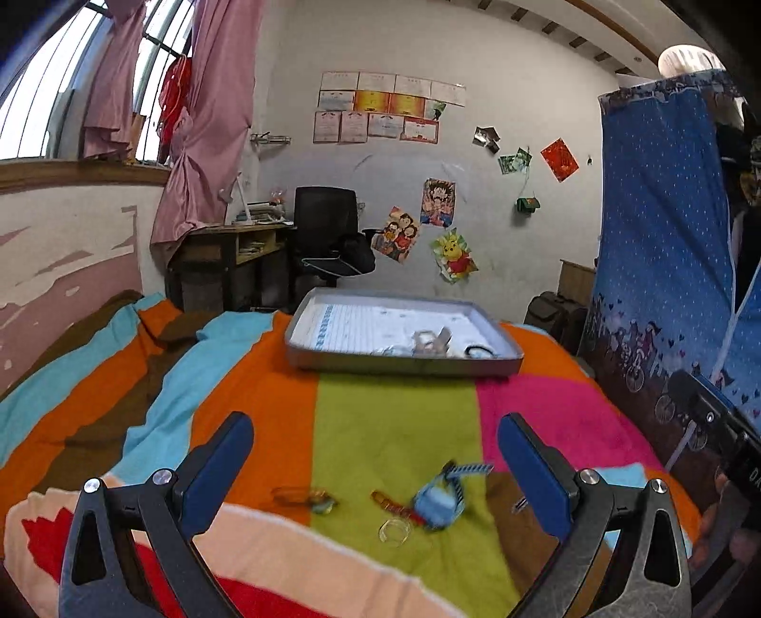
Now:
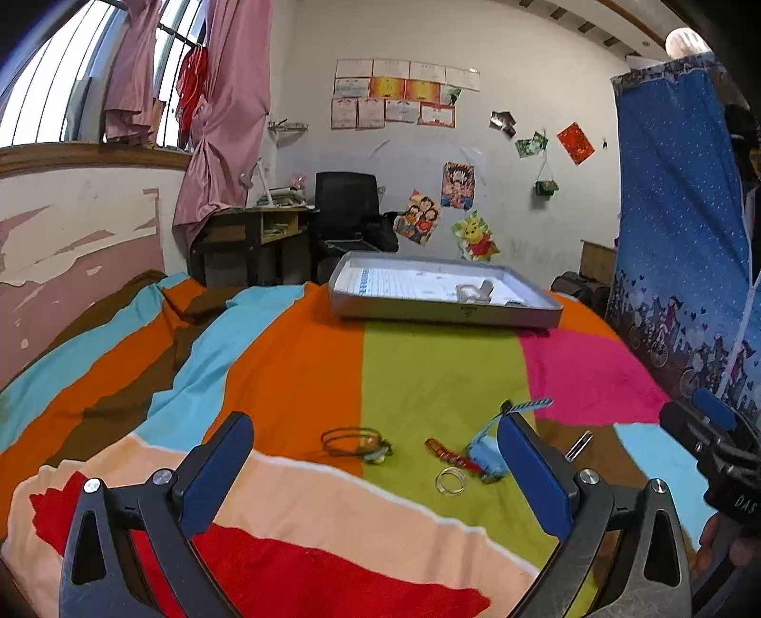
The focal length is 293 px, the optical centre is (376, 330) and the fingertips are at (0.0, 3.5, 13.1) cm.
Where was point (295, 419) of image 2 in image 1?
[250, 470]
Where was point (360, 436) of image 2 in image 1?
[309, 489]
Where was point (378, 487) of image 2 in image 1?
[323, 536]
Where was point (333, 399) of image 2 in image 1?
[286, 452]
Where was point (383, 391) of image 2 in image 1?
[333, 445]
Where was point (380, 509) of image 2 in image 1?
[324, 556]
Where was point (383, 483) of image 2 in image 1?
[328, 532]
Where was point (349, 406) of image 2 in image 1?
[300, 459]
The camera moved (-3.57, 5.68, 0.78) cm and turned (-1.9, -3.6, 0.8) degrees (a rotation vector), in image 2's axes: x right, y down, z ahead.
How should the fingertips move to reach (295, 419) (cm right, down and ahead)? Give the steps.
Same point in image 1: (250, 470)
Lens distortion: too large to triangulate
Estimated depth ≈ 28.2 cm
Right of the camera ≈ -8.3 cm
Down from the camera ≈ 9.1 cm
Offset = (right, down, depth) − fingertips = (-8.3, 9.1, 28.2) − (0.0, 3.5, 13.1) = (-8.3, 5.6, 15.1) cm
Would closing now pinch that exact spot? no
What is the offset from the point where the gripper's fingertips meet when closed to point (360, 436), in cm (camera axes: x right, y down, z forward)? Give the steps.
Same point in image 1: (309, 489)
Lens distortion: too large to triangulate
Estimated depth ≈ 28.6 cm
Right of the camera ≈ -1.6 cm
Down from the camera ≈ 10.8 cm
Offset = (right, down, depth) − fingertips = (-1.6, 10.8, 28.6) − (0.0, 3.5, 13.1) = (-1.6, 7.3, 15.5) cm
Would closing now pinch that exact spot? no
